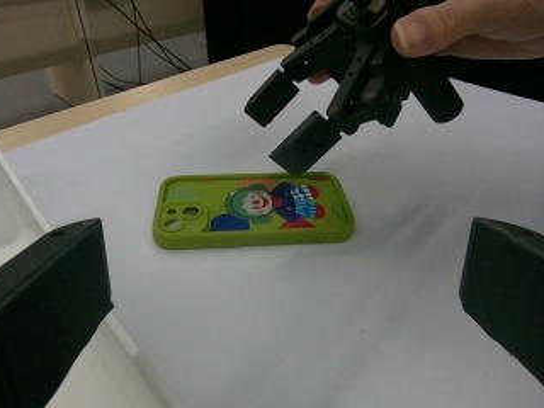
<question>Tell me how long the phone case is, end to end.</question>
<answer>~5.9 inches.</answer>
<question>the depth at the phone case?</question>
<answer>~11.4 inches.</answer>
